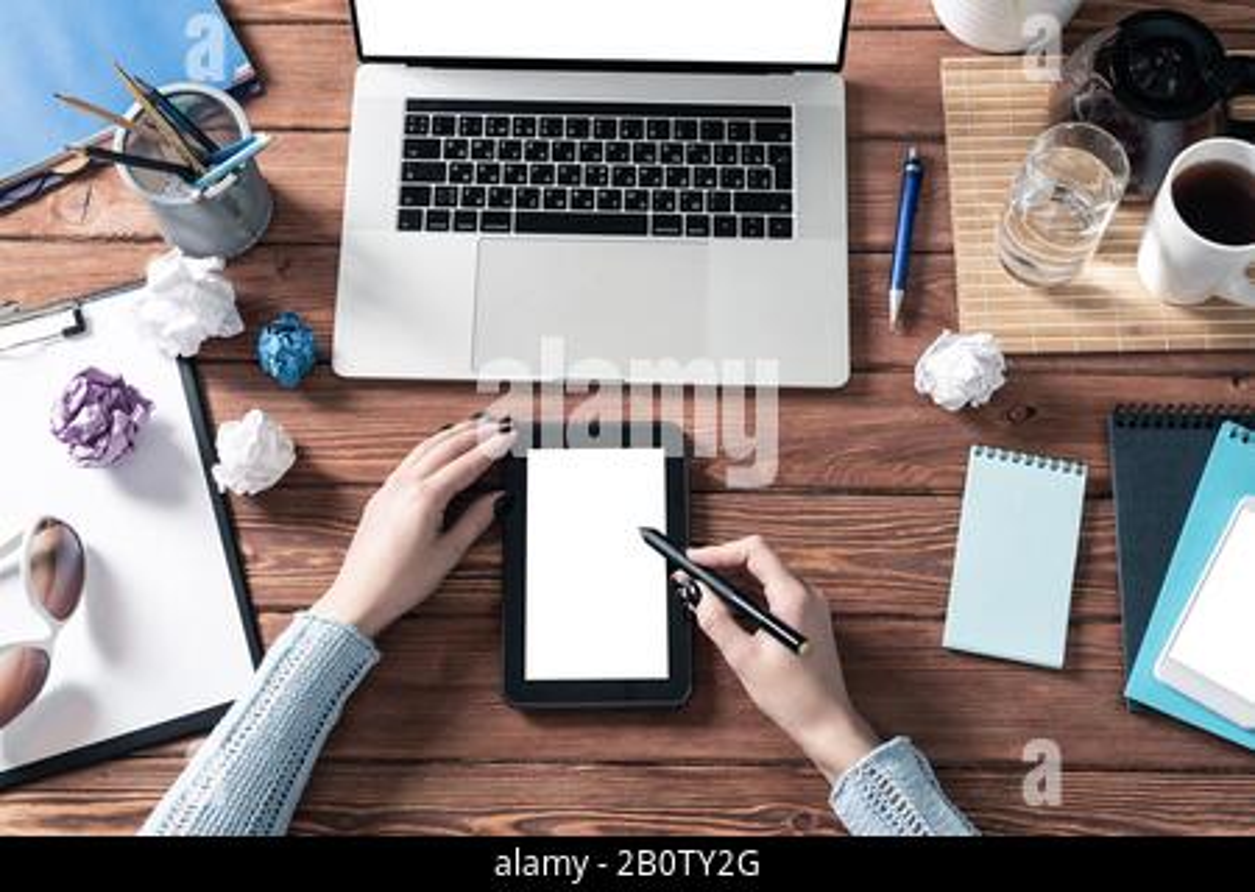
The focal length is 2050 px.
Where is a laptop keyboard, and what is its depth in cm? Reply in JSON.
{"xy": [598, 171], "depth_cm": 146.2}
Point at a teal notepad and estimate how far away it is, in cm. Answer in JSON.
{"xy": [1016, 556], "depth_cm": 140.0}
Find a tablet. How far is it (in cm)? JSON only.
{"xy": [595, 567], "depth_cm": 139.3}
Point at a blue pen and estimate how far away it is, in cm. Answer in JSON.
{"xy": [904, 232], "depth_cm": 144.6}
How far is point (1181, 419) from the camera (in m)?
1.416
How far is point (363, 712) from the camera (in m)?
1.381
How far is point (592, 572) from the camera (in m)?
1.392
